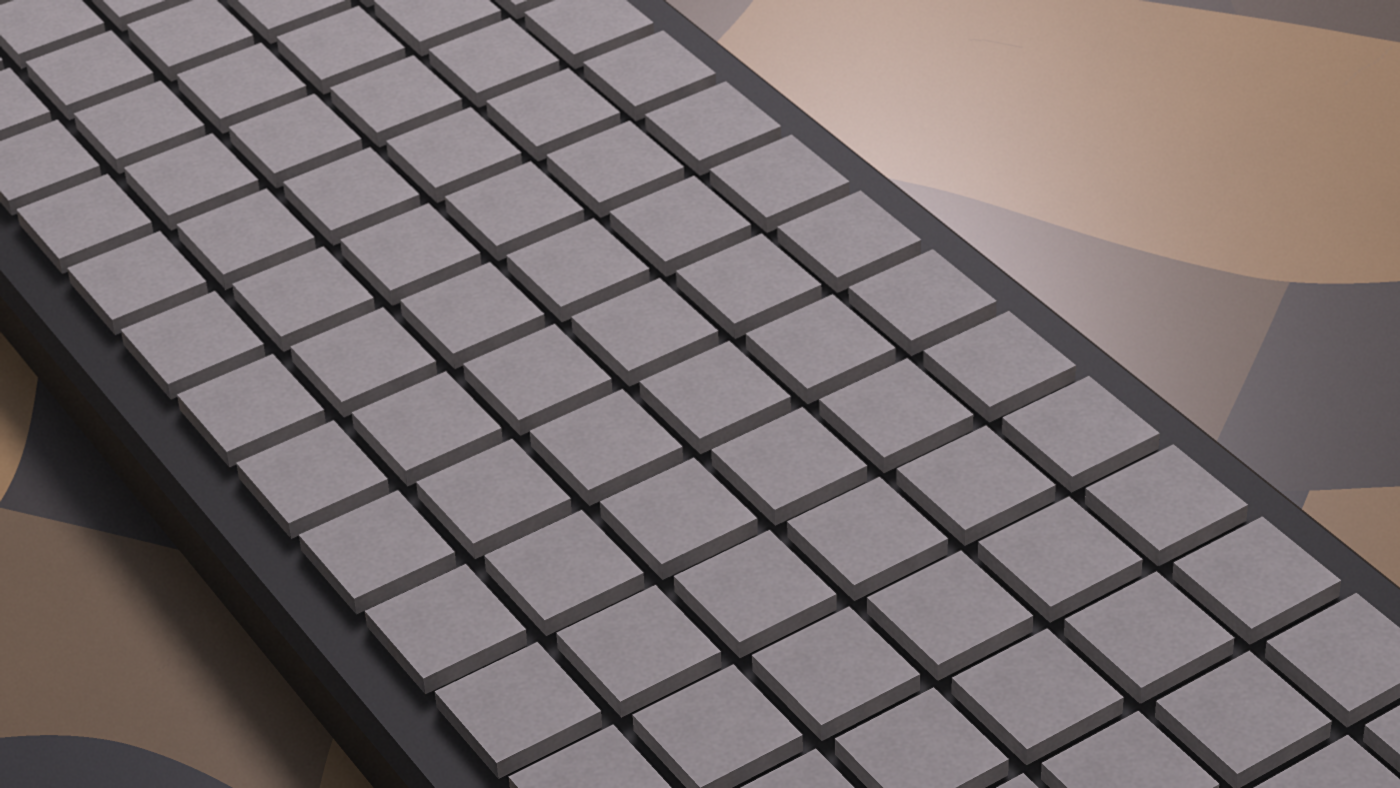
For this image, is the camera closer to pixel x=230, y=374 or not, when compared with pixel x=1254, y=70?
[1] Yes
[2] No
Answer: 1
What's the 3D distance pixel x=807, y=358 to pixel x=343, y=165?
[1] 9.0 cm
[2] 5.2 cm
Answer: 1
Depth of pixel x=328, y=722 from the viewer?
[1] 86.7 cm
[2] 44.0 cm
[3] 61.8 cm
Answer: 2
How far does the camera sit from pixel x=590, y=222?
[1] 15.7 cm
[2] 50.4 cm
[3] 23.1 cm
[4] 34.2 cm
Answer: 2
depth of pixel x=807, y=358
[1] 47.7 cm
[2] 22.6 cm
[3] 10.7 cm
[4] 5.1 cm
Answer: 1
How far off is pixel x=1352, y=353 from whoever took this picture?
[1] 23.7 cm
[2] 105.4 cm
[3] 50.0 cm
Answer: 3
